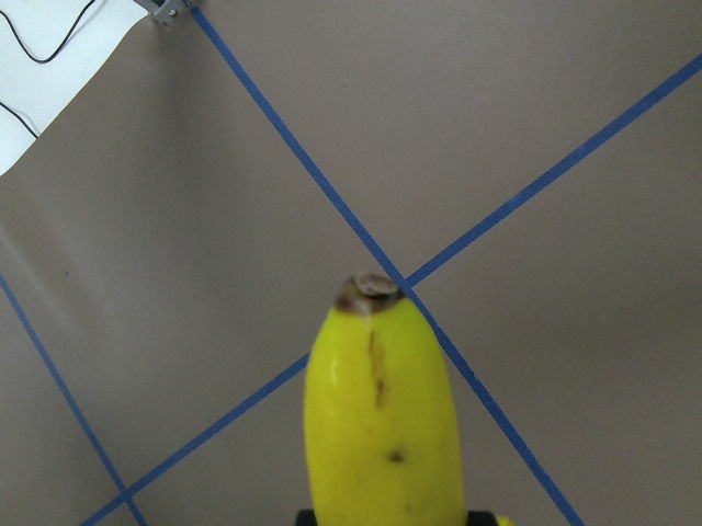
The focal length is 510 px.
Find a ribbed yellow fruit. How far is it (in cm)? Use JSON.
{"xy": [381, 432], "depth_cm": 10.6}
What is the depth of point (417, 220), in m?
0.464
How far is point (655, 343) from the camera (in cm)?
40.8
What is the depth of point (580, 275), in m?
0.424
